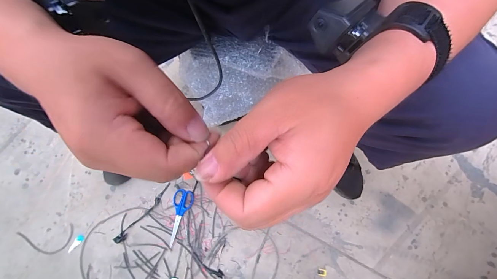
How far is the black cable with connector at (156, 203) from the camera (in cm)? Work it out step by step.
Edge pixels: (169, 182), (113, 241)
Real span ≈ 24.1 cm
Span in the image = √((169 − 113)² + (241 − 182)²) = 81 px
Focal length ≈ 240 px
Depth = focal length × real span ÷ span in the image = 240 × 24.1 ÷ 81 = 71.4 cm
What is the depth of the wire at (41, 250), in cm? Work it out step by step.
Edge pixels: (16, 233), (73, 224)
Real span ≈ 17.0 cm
Span in the image = √((73 − 16)² + (233 − 224)²) = 58 px
Depth = focal length × real span ÷ span in the image = 240 × 17.0 ÷ 58 = 70.3 cm
